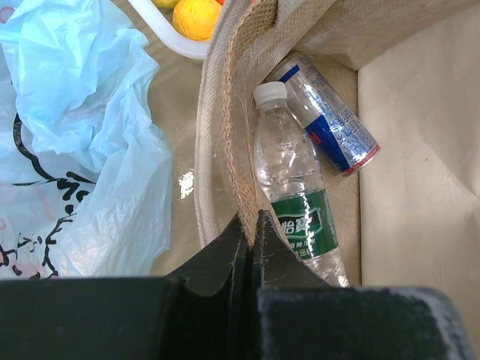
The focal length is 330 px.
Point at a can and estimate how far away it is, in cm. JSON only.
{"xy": [328, 121], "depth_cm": 33.1}
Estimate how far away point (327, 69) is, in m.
0.367
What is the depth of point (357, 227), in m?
0.371
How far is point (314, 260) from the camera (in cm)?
28.2
